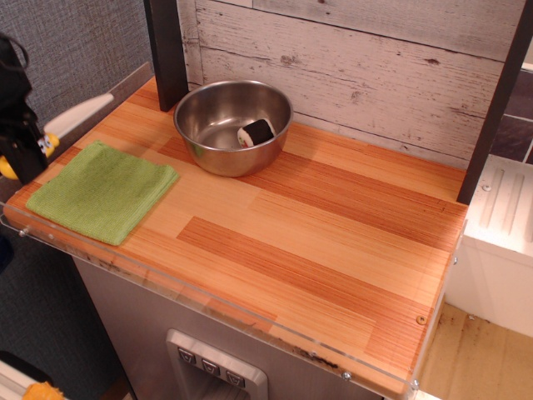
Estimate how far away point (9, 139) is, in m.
0.38
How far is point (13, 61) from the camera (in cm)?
38.2
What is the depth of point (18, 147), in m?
0.39
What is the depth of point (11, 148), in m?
0.38
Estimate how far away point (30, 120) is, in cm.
36.5
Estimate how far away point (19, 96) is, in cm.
39.2
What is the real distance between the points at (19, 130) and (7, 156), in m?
0.03
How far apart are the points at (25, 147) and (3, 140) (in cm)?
1.6
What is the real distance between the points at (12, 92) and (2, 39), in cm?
3.9
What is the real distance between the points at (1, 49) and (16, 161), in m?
0.08
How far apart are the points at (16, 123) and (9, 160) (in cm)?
4.1
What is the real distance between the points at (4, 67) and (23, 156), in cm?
6.7
